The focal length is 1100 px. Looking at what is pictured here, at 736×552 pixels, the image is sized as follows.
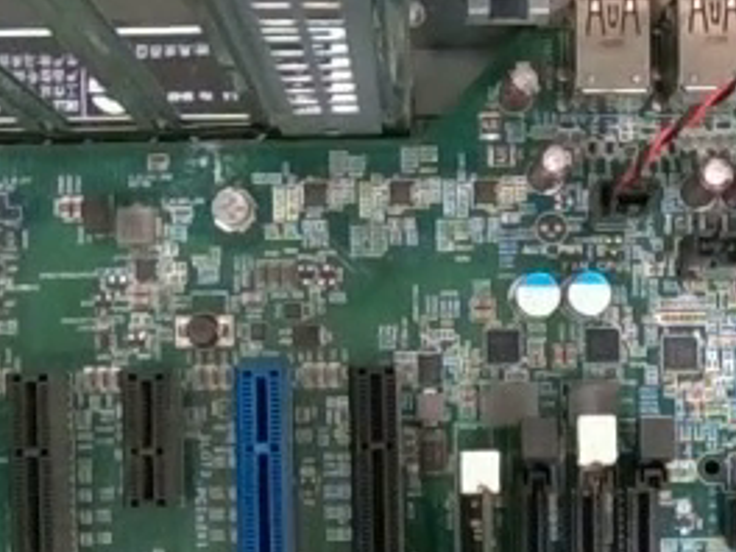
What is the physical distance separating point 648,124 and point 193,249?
0.289 ft

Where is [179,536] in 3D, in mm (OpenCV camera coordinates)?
(-35, 49, 203)

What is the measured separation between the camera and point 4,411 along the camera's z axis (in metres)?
0.207

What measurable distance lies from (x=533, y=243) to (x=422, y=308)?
24mm

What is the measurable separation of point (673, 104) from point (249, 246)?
3.24 inches

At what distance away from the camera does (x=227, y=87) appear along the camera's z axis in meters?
0.185

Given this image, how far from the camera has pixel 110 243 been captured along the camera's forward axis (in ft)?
0.691

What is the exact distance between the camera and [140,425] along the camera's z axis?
7.76 inches

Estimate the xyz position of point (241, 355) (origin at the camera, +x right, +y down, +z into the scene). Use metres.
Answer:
(-0.023, 0.015, 0.207)

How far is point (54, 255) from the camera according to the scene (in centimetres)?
21.1

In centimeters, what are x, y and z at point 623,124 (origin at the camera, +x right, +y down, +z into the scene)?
(4.8, -2.8, 20.9)

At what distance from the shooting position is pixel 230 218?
0.208 meters

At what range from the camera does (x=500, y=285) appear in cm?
20.7

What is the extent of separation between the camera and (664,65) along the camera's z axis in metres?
0.201

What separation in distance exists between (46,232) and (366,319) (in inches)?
2.44

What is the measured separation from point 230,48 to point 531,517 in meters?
0.096

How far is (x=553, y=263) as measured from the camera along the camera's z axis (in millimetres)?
207

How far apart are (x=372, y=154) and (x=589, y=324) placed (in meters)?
0.052
